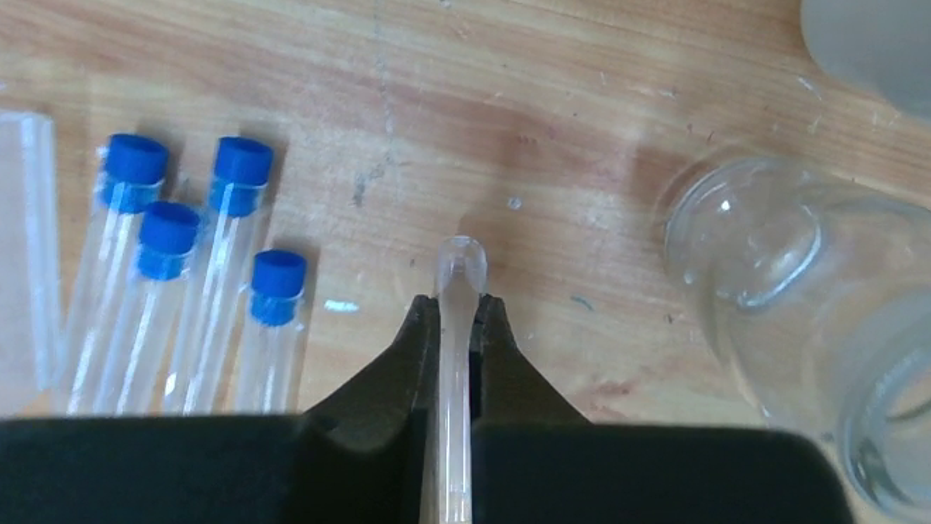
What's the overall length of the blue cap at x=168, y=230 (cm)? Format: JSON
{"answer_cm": 1.9}
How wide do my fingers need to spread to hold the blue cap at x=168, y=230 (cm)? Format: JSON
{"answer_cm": 1.2}
